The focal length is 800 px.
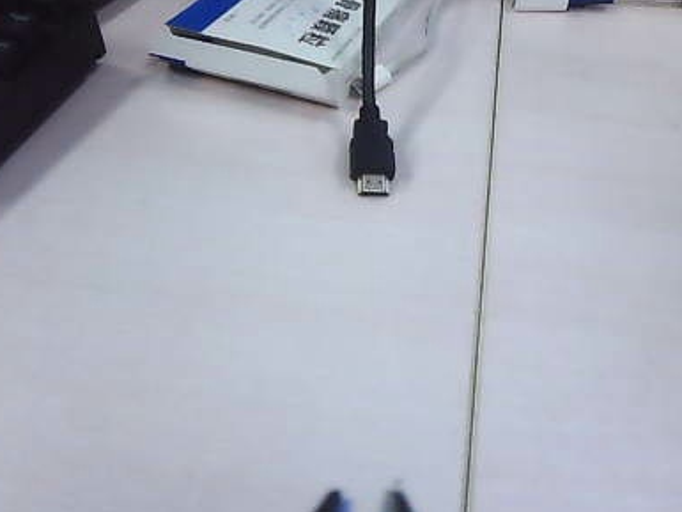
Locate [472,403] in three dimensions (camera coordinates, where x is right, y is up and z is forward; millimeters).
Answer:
(44, -49, 271)

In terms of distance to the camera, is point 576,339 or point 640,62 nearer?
point 576,339

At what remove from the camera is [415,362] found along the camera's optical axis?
28.3 cm

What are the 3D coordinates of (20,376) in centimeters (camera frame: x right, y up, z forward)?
(-10.0, -3.7, 27.3)

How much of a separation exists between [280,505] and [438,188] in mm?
169

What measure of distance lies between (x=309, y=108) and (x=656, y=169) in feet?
0.581

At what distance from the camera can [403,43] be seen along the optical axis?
1.511 feet

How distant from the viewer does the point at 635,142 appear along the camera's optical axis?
1.322ft

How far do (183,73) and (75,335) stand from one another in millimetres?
182

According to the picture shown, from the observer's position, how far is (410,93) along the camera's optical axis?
426 mm

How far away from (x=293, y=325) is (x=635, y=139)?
22.2cm

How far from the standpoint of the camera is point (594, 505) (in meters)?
0.244

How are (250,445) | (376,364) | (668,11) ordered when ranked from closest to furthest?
(250,445)
(376,364)
(668,11)

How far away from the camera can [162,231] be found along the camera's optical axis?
329 millimetres

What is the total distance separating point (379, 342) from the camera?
29.0 centimetres

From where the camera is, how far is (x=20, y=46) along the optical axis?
1.190 feet

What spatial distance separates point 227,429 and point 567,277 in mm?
147

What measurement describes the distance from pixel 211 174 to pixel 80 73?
0.314 ft

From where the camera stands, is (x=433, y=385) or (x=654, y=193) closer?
(x=433, y=385)

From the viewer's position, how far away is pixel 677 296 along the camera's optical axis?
31.5 centimetres

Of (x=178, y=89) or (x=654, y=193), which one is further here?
(x=178, y=89)

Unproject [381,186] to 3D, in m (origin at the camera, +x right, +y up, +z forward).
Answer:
(0.018, 0.030, 0.353)

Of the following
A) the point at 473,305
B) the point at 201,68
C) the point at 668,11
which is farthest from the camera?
the point at 668,11
